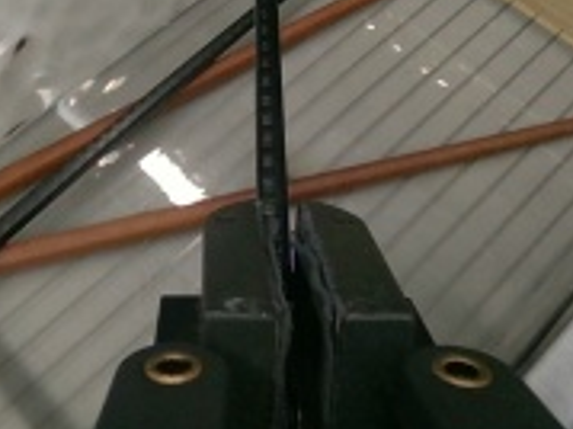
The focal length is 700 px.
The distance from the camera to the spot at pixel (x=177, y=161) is 0.220 m.
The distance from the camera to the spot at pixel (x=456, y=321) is 0.205 m.
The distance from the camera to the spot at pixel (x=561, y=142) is 0.233 m.
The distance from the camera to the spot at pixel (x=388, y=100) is 0.236 m.
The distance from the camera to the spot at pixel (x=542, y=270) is 0.213 m.
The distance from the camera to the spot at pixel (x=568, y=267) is 0.214 m.
